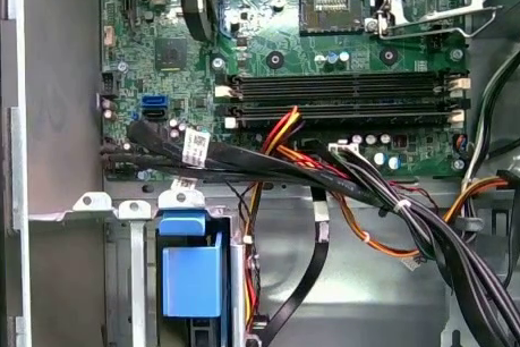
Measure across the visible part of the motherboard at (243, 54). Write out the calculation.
True span: about 24.3 cm
Opposite edges: (102, 54), (467, 54)
Span in pixels = 467 - 102 = 365 px
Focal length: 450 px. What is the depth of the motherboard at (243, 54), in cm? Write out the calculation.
Distance = focal length * true span / span in pixels = 450 * 24.3 / 365 = 30.0 cm
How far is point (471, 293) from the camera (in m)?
0.20
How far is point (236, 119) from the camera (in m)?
0.28
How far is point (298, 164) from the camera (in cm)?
25.8
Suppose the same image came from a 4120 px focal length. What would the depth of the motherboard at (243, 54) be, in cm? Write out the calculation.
Distance = focal length * true span / span in pixels = 4120 * 24.3 / 365 = 274.3 cm
